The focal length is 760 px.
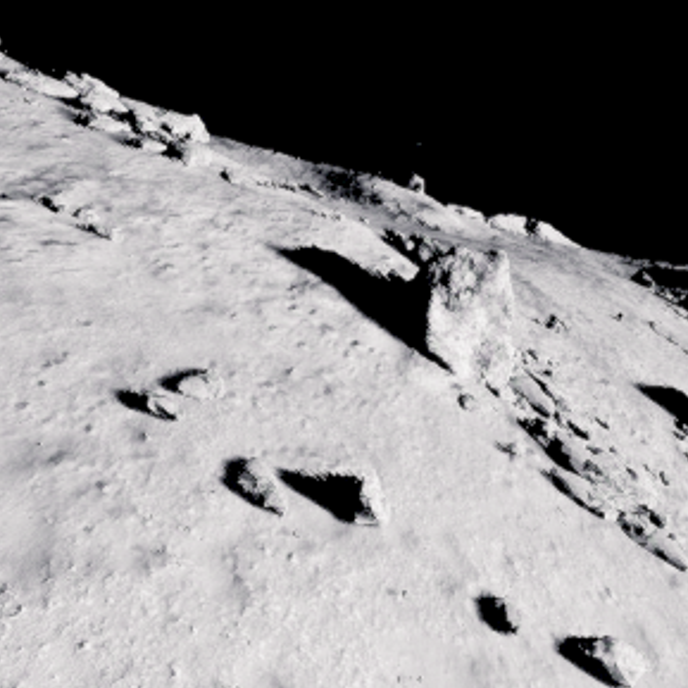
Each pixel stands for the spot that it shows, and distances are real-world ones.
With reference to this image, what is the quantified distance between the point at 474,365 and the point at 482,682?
10.4 m

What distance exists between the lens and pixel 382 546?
11.5m

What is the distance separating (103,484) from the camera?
1009 centimetres

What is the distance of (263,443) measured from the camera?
12.5 meters

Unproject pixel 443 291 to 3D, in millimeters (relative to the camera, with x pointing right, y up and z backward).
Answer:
(2706, 1426, -19972)

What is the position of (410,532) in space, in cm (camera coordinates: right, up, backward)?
(110, -281, -1217)

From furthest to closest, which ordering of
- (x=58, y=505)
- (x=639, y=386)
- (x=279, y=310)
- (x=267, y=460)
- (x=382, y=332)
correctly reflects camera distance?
(x=639, y=386) > (x=382, y=332) > (x=279, y=310) > (x=267, y=460) > (x=58, y=505)

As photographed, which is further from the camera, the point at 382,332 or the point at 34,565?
the point at 382,332

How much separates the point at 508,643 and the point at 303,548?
10.1 feet

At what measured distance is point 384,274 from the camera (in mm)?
22880

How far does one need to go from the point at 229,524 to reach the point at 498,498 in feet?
19.8

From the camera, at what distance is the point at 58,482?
9.83 m

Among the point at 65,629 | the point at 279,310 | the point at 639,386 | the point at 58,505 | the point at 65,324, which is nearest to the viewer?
the point at 65,629

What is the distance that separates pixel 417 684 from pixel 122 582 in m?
3.50

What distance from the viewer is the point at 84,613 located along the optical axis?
8313mm

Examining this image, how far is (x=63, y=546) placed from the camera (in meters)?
8.95

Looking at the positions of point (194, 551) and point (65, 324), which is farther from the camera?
point (65, 324)

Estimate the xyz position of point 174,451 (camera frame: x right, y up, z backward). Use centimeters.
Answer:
(-227, -141, -1132)

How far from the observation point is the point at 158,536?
382 inches

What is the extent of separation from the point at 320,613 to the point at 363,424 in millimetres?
5200

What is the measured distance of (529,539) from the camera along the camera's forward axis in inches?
544

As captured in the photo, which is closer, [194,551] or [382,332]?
[194,551]

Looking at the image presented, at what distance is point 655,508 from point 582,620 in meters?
6.49
